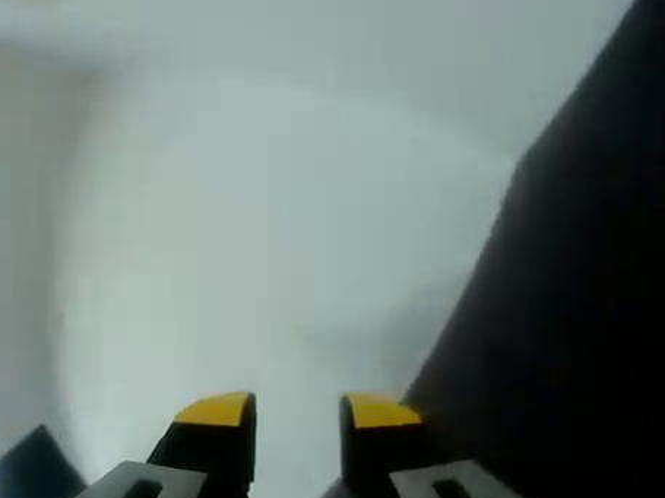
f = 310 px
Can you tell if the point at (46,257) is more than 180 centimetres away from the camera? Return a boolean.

false

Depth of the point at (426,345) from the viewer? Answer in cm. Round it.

approx. 59 centimetres

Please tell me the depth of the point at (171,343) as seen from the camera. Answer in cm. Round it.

approx. 80 centimetres

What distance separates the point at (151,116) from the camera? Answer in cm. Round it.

approx. 82 centimetres

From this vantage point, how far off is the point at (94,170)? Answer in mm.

approx. 926 millimetres

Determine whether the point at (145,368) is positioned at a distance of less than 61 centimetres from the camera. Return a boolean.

false

